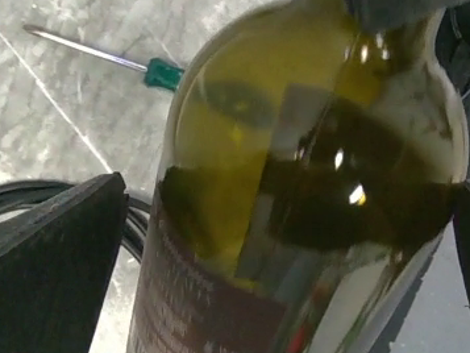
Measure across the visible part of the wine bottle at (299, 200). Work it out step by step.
Physical size ~ 6.5 cm
Endpoints: (159, 174), (442, 227)
Size in pixels = sqrt((442 - 159)**2 + (227 - 174)**2) = 288 px
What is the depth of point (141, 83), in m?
0.365
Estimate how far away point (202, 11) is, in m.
0.384
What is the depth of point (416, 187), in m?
0.116
